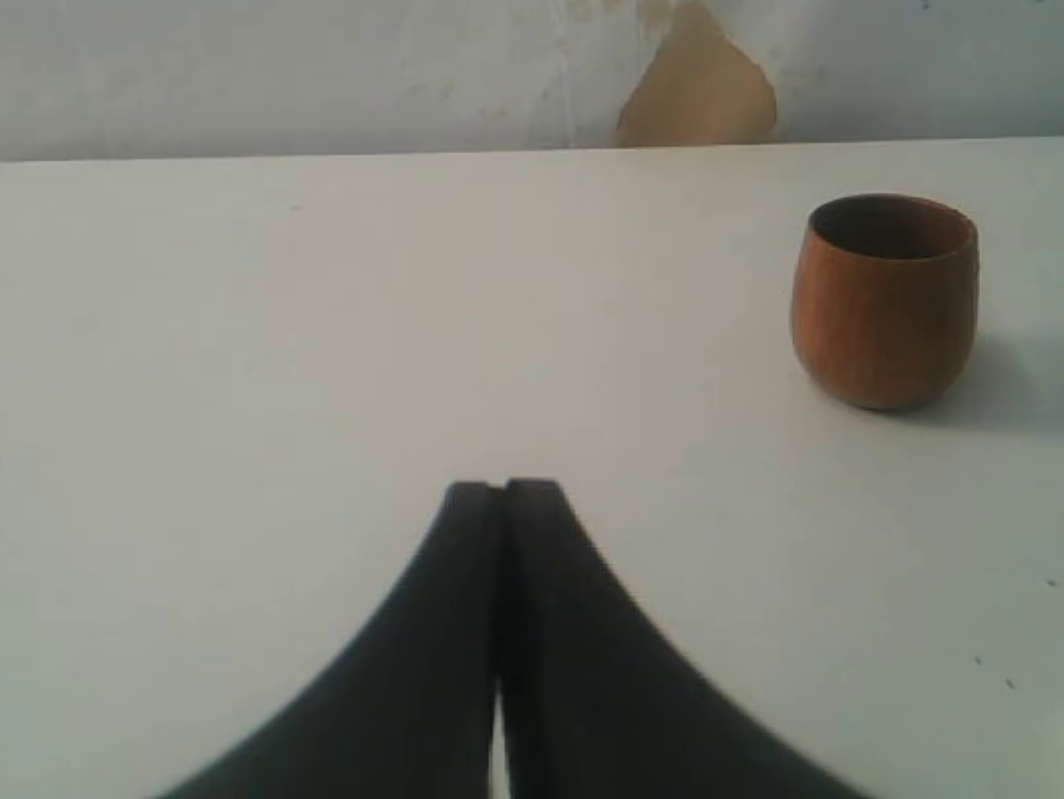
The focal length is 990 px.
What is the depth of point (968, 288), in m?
0.39
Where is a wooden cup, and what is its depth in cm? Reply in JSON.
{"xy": [888, 266], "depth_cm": 38.1}
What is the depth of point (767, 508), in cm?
37.6
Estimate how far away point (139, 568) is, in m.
0.38
